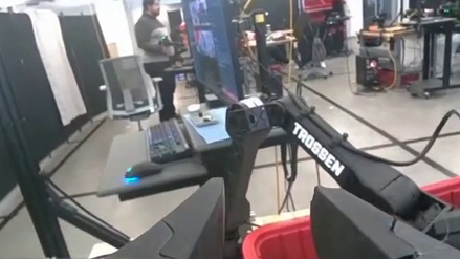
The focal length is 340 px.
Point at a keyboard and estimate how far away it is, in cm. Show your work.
Location: (169, 149)
Edges: (147, 147), (183, 137)
Size in pixels = √((183 − 147)² + (147 − 137)²) = 37 px
True size ≈ 14.4 cm
Distance from the camera = focal length × true size / size in pixels = 340 × 14.4 / 37 = 132.3 cm
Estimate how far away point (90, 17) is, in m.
4.98
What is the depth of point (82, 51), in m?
4.88
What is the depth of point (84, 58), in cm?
491.4
